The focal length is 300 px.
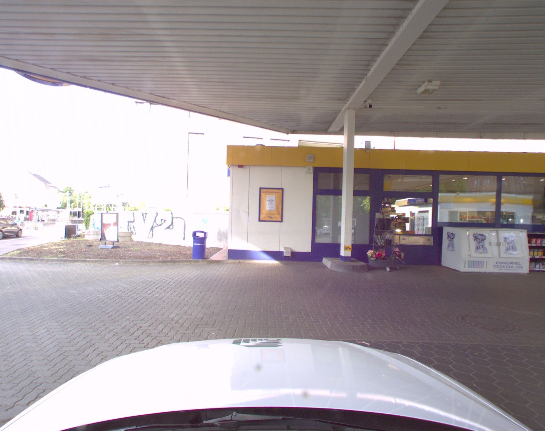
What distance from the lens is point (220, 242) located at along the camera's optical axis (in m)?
14.1

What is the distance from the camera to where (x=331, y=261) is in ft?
27.6

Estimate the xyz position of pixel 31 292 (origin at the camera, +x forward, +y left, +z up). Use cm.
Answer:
(599, 515, -161)

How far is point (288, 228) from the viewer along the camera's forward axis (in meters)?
9.39

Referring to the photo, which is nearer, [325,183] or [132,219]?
[325,183]

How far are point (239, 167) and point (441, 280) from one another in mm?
6173

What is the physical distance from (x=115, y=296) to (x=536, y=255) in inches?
442

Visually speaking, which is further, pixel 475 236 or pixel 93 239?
pixel 93 239

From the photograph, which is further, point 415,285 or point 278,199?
point 278,199

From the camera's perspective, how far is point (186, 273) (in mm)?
7690

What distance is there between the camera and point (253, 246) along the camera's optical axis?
368 inches

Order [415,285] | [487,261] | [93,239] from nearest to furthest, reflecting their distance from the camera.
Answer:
[415,285] < [487,261] < [93,239]

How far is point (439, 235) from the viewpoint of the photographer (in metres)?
9.58

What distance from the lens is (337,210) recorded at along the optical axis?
955 cm

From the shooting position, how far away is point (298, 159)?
30.7ft

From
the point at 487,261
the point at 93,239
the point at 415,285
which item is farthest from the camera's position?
the point at 93,239

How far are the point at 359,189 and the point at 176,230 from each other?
1024 centimetres

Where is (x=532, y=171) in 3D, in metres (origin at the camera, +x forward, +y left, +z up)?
(9.62, -7.78, 1.28)

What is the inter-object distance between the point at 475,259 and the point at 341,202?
3.91 metres

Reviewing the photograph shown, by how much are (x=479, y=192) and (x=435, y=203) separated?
688cm

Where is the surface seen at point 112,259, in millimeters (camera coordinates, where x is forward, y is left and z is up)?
(9511, 5316, -1435)

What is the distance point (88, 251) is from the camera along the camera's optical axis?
11.5m

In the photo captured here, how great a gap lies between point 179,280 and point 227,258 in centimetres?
250
